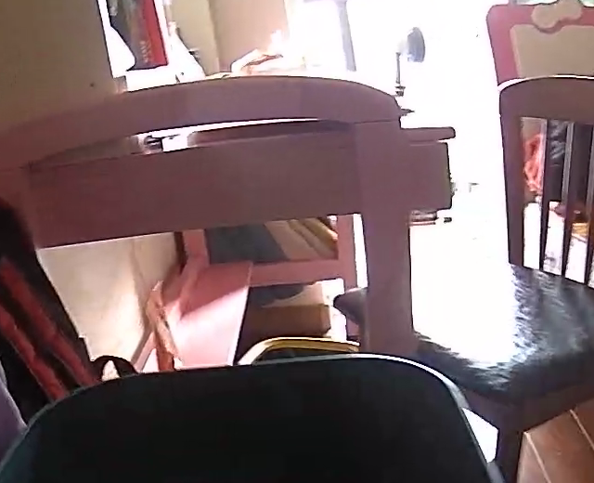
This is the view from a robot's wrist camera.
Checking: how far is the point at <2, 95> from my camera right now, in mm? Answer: 750 mm
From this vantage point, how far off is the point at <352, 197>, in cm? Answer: 76.3 cm
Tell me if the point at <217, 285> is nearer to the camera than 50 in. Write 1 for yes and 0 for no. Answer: 0
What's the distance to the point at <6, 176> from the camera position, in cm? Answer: 74.6 cm
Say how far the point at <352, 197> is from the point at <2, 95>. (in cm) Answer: 41.3 cm
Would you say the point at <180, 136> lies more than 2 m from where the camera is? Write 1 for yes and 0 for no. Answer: 0
